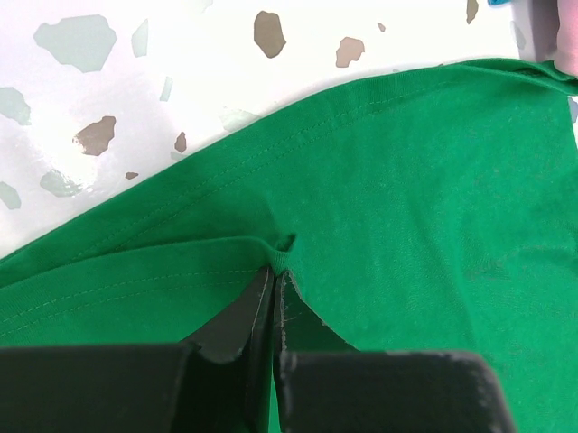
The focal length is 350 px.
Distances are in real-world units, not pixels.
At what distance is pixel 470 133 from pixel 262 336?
168 millimetres

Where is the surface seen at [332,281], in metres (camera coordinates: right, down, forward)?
(0.020, 0.033, 0.188)

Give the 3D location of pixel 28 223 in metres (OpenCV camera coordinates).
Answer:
(-0.111, 0.002, 0.145)

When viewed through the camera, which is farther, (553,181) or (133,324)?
(553,181)

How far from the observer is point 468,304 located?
216 mm

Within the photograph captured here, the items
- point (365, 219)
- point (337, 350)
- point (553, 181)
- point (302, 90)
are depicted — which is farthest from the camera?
point (553, 181)

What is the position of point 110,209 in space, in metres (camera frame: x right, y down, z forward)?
(-0.079, -0.004, 0.151)

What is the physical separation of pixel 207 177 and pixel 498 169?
0.164m

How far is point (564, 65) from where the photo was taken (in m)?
0.176

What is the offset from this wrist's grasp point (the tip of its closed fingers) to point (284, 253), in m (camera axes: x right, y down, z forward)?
(0.003, -0.008, 0.019)

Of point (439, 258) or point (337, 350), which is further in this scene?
point (439, 258)

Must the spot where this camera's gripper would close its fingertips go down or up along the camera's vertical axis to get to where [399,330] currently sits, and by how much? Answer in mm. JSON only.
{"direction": "down", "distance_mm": 41}

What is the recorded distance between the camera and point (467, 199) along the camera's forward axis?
7.88 inches

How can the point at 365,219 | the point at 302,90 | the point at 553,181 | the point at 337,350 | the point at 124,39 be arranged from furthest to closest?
the point at 553,181 → the point at 365,219 → the point at 302,90 → the point at 124,39 → the point at 337,350

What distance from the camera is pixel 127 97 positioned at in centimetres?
14.5

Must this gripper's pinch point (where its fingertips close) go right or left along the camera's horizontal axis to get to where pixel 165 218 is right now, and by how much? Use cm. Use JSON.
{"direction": "left", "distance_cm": 5.0}

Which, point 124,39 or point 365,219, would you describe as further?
point 365,219

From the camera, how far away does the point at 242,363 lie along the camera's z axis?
57mm

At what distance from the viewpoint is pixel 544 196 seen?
0.701 feet

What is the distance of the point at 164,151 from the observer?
0.503 ft

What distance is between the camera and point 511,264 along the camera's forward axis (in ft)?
0.719

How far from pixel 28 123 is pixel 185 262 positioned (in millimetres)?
84

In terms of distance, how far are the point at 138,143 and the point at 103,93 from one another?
0.024m

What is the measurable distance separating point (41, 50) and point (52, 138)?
0.033m

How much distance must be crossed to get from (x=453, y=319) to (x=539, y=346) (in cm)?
8.2

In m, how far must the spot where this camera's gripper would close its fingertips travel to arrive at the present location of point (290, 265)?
0.027

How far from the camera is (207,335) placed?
0.080 meters
